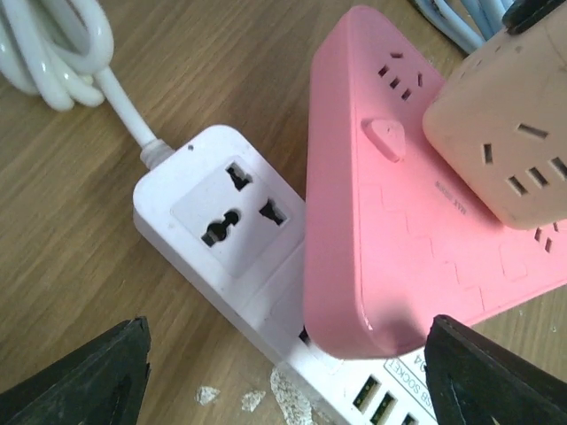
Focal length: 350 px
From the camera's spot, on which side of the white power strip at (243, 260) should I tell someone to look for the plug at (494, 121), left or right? right
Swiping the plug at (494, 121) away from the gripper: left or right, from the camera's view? right
